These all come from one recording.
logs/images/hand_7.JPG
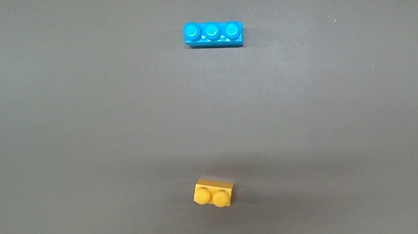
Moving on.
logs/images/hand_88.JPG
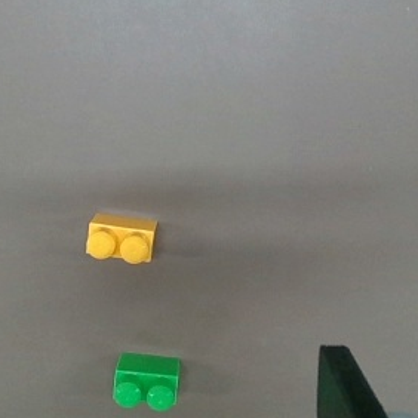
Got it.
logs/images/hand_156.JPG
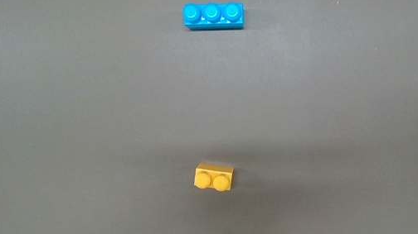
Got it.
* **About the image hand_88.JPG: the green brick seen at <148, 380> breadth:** 0.06 metres
